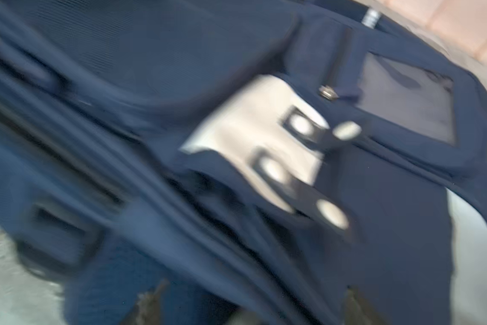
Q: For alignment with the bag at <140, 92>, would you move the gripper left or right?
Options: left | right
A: left
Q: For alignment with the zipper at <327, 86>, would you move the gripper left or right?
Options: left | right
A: right
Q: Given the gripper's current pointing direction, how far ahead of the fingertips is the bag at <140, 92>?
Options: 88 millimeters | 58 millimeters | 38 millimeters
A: 58 millimeters
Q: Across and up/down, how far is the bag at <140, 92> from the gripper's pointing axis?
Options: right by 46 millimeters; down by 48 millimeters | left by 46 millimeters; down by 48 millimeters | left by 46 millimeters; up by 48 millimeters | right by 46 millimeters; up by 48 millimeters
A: left by 46 millimeters; up by 48 millimeters
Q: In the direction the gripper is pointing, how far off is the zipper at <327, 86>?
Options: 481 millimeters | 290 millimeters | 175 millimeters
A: 175 millimeters
